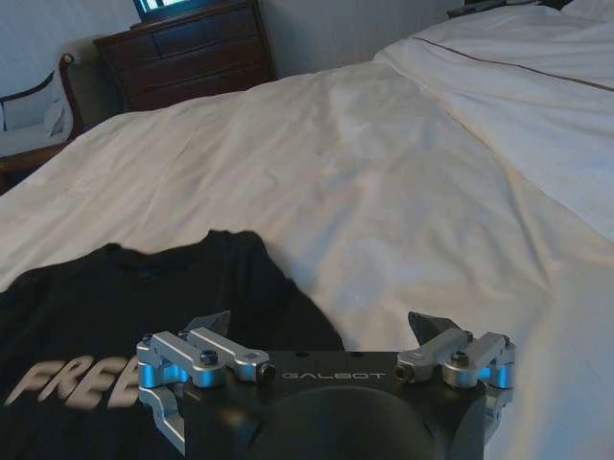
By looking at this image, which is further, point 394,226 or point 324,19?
point 324,19

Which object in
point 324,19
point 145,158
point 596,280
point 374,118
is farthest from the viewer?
point 324,19

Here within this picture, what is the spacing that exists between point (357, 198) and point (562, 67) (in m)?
0.39

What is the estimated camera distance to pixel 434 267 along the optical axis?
40.8cm

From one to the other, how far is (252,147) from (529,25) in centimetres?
69.7

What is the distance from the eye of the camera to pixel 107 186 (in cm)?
80.4

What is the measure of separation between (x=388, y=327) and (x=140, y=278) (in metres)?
0.32

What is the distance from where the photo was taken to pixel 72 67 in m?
2.43

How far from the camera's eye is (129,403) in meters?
0.34

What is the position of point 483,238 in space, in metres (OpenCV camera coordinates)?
(0.207, 0.007, 0.430)

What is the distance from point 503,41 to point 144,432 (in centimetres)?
91.5

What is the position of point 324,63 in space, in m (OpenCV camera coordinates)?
(0.182, -1.396, 3.094)

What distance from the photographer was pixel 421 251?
431 mm

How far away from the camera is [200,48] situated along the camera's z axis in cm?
259.0

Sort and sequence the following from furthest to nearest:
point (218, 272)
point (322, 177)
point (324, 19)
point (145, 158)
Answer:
point (324, 19) → point (145, 158) → point (322, 177) → point (218, 272)

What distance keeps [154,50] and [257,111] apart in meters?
2.03

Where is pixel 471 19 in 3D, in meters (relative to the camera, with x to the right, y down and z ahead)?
(0.522, -0.660, 1.154)

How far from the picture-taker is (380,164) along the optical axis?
0.60 meters

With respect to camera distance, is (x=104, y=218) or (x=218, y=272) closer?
(x=218, y=272)

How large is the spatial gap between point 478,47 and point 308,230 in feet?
2.04

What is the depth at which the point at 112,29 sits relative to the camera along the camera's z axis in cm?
292.3

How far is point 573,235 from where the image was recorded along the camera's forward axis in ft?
1.34

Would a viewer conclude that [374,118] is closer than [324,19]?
Yes
